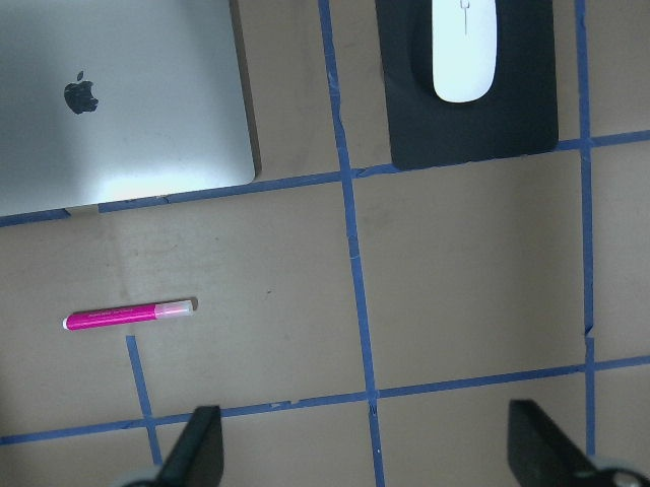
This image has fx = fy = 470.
Question: Work out how far pixel (551, 134) is from the camera's viewpoint.
Answer: 17.8 inches

Question: Tell me how far it is between pixel (265, 255) and pixel (283, 385).
Answer: 5.6 inches

Question: Can you tell how far pixel (203, 463) is from the camera?
Answer: 4.9 inches

Question: What's the camera depth reading for pixel (22, 453)?
Answer: 20.2 inches

Question: What is the depth value of pixel (152, 141)?
Answer: 17.5 inches

